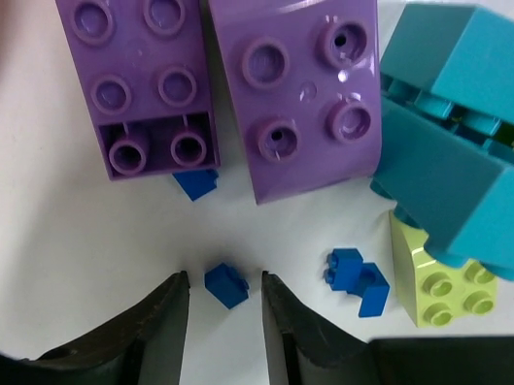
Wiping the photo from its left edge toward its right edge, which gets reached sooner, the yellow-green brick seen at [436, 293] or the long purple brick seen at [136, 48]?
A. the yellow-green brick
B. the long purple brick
B.

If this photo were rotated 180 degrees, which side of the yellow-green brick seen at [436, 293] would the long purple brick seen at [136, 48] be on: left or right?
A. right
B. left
A.

